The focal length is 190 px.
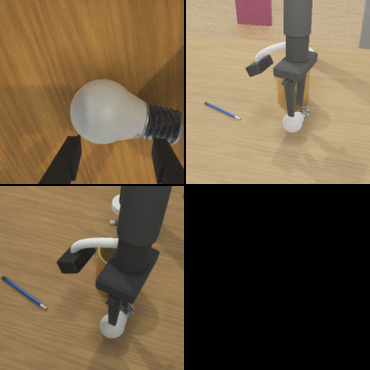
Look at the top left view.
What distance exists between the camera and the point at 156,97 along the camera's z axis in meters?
0.151

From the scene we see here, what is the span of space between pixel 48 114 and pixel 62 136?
27 millimetres

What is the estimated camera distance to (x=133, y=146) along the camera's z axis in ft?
0.593

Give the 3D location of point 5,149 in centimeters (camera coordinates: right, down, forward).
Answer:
(-8.8, 5.9, 20.9)

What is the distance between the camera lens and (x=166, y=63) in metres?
0.137

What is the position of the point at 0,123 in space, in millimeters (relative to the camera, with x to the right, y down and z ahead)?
(-85, 30, 192)

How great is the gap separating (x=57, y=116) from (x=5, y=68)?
5.7 centimetres

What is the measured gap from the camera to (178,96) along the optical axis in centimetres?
14.8

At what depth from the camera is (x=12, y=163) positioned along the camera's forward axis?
8.60 inches

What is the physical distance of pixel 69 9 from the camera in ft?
0.429

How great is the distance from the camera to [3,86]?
0.559ft

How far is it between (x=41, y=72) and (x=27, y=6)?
4.8 cm

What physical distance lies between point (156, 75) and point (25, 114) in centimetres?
12.0

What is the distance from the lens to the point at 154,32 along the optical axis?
0.419 feet

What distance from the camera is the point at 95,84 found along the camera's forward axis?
0.413 ft

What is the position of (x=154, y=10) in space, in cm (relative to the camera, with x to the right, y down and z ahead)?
(4.1, -5.3, 12.1)
